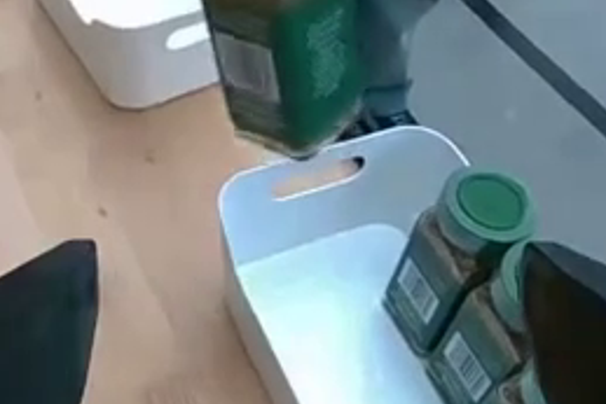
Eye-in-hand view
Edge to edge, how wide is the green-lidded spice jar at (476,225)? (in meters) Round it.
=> 0.04 m
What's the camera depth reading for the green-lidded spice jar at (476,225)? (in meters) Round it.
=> 0.34 m
